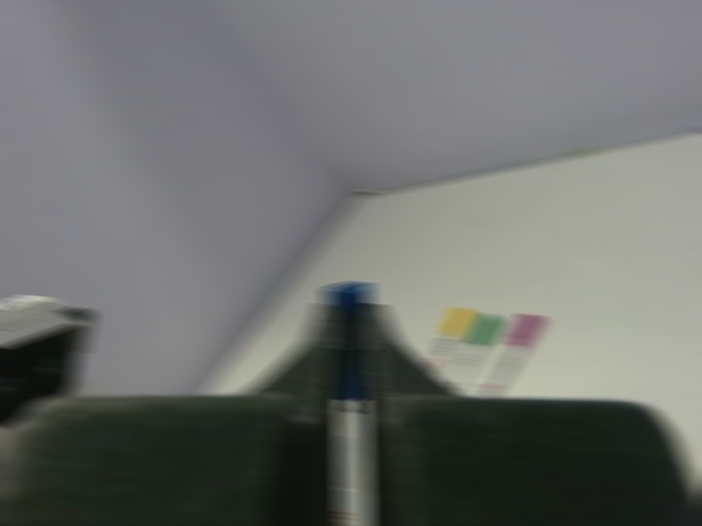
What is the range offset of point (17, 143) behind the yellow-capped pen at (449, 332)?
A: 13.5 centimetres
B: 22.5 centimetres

A

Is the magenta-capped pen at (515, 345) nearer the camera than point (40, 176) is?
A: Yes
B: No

A

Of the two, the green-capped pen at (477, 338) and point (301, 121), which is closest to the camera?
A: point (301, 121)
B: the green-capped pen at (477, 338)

B

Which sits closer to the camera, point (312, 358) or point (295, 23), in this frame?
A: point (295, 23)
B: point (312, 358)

B

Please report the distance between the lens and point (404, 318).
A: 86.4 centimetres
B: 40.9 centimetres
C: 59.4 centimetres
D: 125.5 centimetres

C

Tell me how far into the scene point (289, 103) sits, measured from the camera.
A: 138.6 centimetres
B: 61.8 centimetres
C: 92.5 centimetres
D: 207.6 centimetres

C

